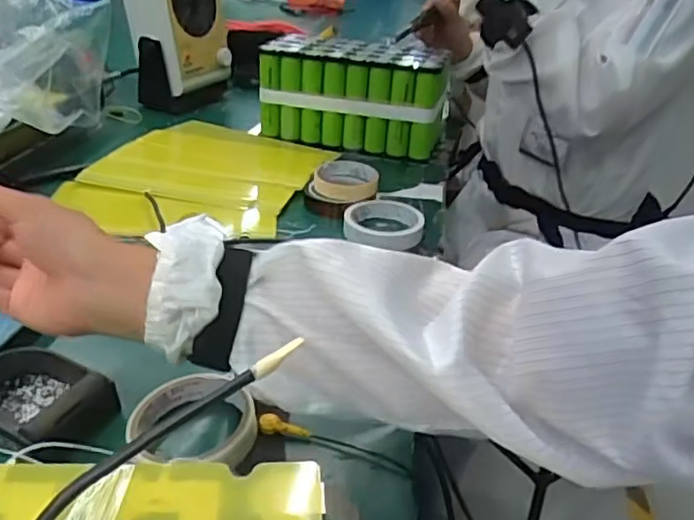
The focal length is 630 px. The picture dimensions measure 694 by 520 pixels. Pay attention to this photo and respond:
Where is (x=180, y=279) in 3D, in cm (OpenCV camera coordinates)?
(-9.3, 1.1, 35.2)

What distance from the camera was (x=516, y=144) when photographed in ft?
3.422

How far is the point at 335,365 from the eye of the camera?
0.351 metres

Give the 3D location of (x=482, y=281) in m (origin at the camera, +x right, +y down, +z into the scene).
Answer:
(0.074, 0.012, 0.353)

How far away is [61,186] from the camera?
0.795 meters

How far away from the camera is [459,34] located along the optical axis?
3.693ft

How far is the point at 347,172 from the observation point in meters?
0.844

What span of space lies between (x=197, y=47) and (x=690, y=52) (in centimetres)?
74.5

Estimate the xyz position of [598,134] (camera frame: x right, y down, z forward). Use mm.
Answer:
(308, -154, 790)

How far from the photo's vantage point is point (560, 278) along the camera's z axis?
0.313 meters

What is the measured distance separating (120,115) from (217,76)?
201mm

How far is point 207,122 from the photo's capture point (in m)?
1.019

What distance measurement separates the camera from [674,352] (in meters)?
0.269

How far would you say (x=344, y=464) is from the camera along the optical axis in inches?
17.85

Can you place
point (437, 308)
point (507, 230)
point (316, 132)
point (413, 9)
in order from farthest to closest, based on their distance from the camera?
point (413, 9) > point (507, 230) > point (316, 132) > point (437, 308)

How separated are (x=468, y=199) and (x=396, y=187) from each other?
303 millimetres

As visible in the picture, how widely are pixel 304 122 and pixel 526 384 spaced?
71.8cm

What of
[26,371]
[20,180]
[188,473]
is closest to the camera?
[188,473]

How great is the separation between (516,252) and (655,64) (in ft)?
1.779

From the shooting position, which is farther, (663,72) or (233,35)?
(233,35)

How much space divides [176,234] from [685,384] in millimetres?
530

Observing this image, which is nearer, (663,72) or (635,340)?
(635,340)

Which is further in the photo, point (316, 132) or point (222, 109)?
point (222, 109)
